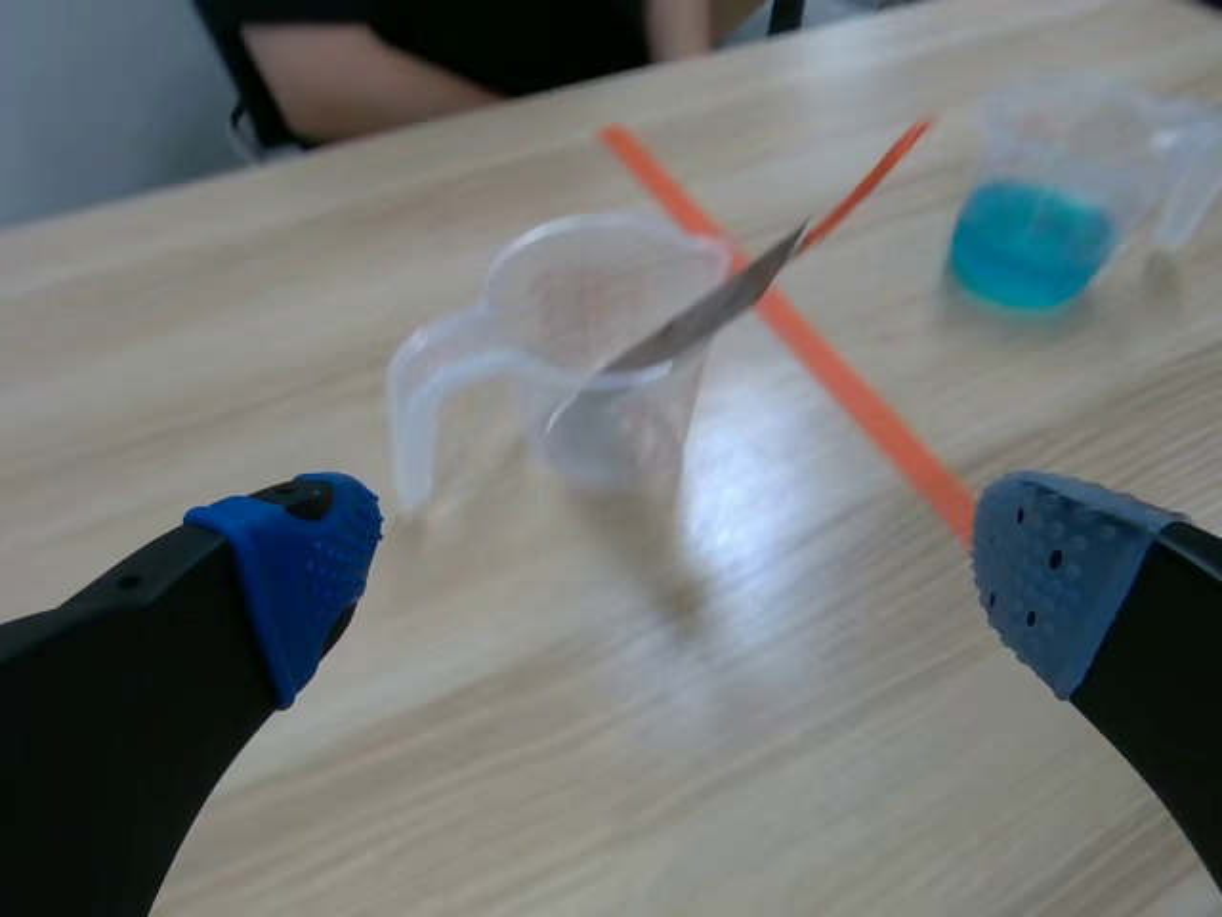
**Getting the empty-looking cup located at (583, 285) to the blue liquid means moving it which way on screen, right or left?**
right

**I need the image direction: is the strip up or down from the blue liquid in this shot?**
down

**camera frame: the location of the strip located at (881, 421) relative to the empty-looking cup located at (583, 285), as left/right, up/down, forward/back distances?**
right: 14.1 centimetres, down: 5.6 centimetres, forward: 3.4 centimetres

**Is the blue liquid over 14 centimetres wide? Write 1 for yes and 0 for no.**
0

